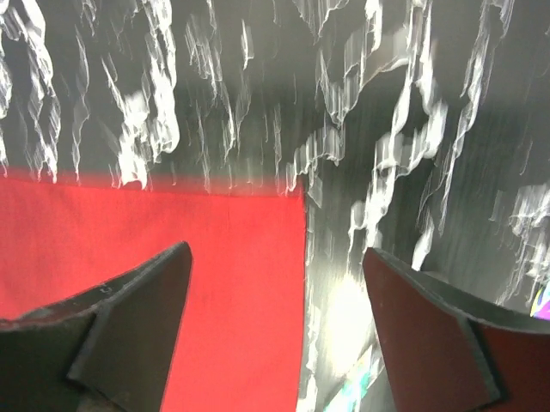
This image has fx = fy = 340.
Am I right that point (58, 364) is closer to the camera than point (349, 64), or not? Reply YES or NO. Answer: YES
Tell me how far it is between point (224, 206) and point (489, 75). Answer in millimetres. A rough figure will do. Number only. Answer: 223
Work out how far point (534, 231) is from the camera's viewpoint. Answer in millimetres. A rough figure will do. Number only. Answer: 239
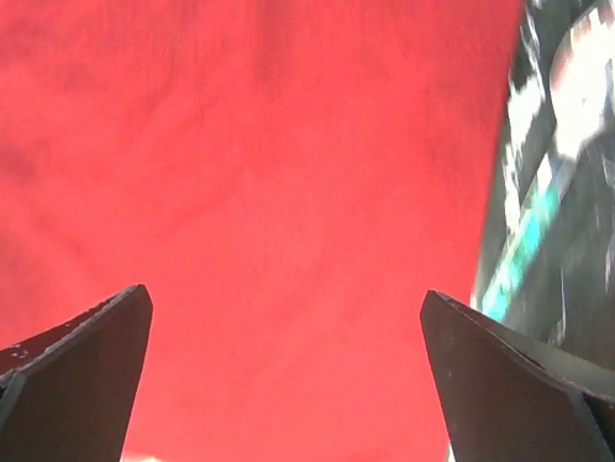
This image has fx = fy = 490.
Am I right that point (53, 284) is closer to the camera than point (340, 268), or not? Reply YES or NO. Answer: NO
Tell me how far it is between point (53, 284) and point (398, 435). Answer in millimetres. A rough figure will do. Number only. Answer: 303
Work out how far point (104, 447) is from the camera's viewpoint. Answer in millimetres. A rough figure will do. Number only. Answer: 110
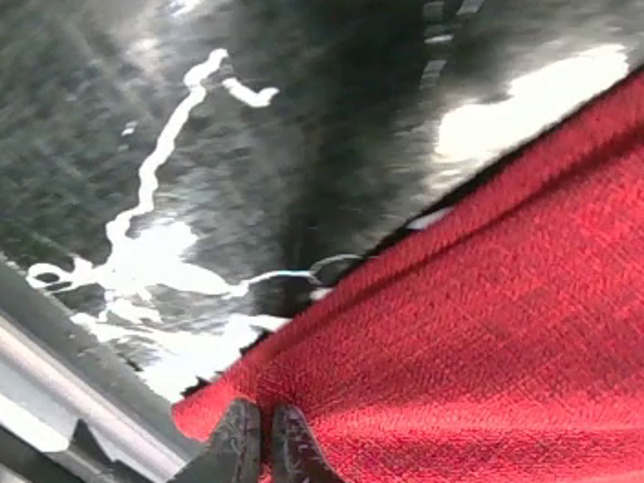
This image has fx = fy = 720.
Am I right that point (213, 390) is closer to the camera than point (403, 258), or not? Reply YES or NO. Answer: NO
Tell me how far it is between point (573, 8) and point (156, 268). Answer in millimetres. A rough figure will do. Number only. Answer: 81
Work out how far point (573, 8) is from the camera's viewpoint. Answer in millimetres. A rough figure will do. Number only. Answer: 93
